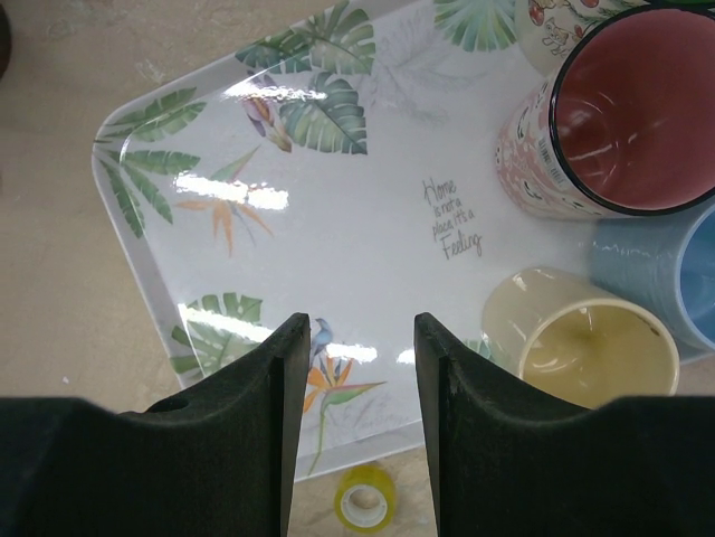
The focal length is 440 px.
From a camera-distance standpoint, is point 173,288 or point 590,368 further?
point 173,288

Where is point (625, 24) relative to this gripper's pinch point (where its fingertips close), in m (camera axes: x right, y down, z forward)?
(0.111, -0.121, 0.033)

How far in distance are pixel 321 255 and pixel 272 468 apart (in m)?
0.240

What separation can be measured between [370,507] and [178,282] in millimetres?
234

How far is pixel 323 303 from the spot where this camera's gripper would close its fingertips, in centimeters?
18.1

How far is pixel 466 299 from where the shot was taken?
1.036 ft

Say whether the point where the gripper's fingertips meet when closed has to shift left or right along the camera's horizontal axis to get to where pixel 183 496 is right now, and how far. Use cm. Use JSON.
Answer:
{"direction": "left", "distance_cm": 2.2}

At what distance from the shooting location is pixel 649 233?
0.793ft

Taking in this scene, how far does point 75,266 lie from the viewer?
1.153ft

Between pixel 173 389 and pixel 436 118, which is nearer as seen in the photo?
pixel 436 118

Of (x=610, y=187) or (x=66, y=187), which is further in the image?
(x=66, y=187)

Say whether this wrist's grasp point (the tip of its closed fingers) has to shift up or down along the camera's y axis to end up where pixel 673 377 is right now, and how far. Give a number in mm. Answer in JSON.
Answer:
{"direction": "down", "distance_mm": 36}

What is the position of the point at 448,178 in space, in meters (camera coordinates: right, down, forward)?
(0.058, -0.067, 0.306)

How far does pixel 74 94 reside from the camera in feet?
1.093

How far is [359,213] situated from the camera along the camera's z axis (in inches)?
12.43

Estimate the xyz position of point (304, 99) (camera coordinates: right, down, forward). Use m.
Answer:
(-0.043, -0.124, 0.311)

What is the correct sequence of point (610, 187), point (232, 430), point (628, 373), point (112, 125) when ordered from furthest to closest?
point (112, 125)
point (610, 187)
point (628, 373)
point (232, 430)

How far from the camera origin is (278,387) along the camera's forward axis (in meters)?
0.094

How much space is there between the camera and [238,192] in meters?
0.324

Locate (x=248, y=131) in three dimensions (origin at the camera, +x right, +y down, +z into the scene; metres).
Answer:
(-0.085, -0.104, 0.318)

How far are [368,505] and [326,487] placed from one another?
0.036 m

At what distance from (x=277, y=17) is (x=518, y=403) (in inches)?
12.85

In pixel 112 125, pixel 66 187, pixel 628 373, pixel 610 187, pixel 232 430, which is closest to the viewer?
pixel 232 430

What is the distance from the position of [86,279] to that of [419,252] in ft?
0.878

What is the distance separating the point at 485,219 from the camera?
307mm

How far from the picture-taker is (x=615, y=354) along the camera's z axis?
0.269m

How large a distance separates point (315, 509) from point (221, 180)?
0.895 ft
